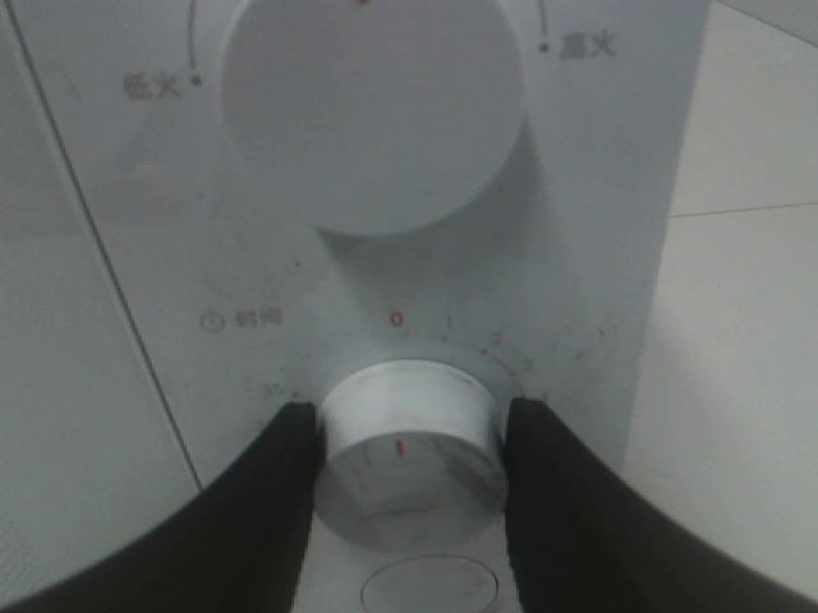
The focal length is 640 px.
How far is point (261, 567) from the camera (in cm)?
7.9
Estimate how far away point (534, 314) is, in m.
0.12
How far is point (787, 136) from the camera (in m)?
0.50
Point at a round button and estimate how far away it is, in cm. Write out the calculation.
Position in the image: (373, 111)
Opposite edges: (223, 117), (522, 117)
Span in pixels = 522 - 223 = 299 px
True span: about 3.6 cm
Distance from the camera = focal length * true span / span in pixels = 640 * 3.6 / 299 = 7.7 cm
